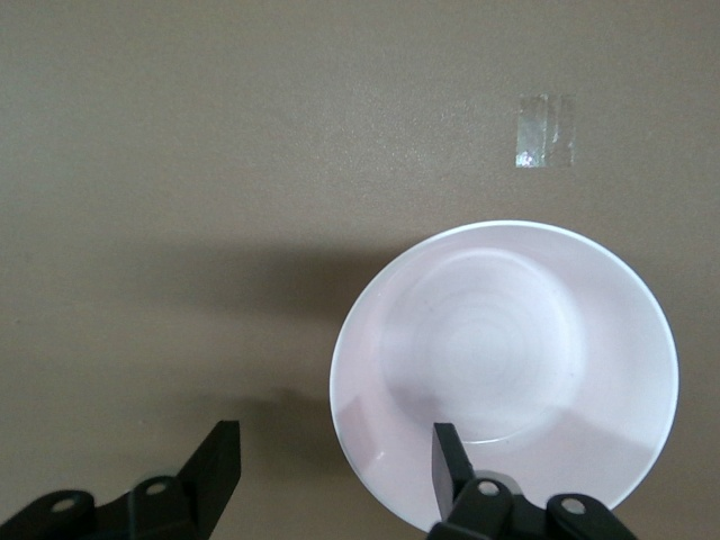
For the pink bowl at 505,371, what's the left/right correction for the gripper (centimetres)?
right by 7.4
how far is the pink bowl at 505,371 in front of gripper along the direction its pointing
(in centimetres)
3.2
